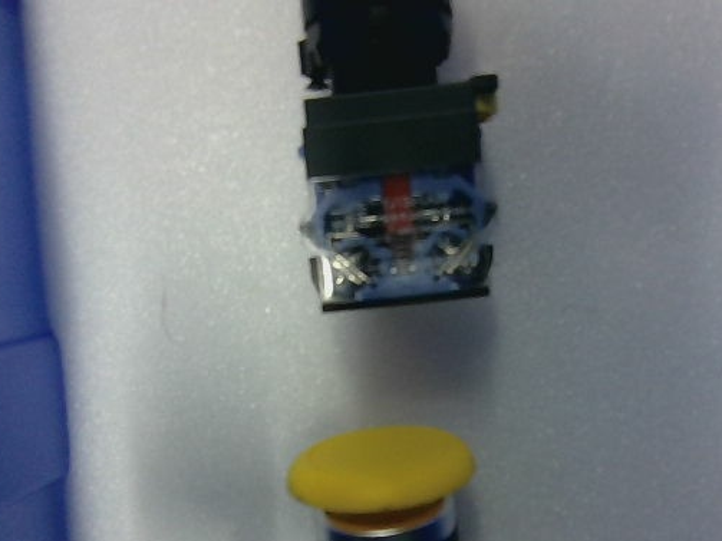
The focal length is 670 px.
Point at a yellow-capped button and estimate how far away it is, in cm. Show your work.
Location: (394, 467)
Opposite edges: (287, 481), (472, 458)
Size in the image = sqrt((472 - 287)^2 + (481 - 458)^2) = 186 px
Real size ≈ 3.9 cm
Depth = focal length * real size / size in the image = 670 * 3.9 / 186 = 14.0 cm
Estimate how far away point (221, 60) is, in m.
0.150
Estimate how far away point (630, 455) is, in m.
0.160
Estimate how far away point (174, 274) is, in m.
0.155
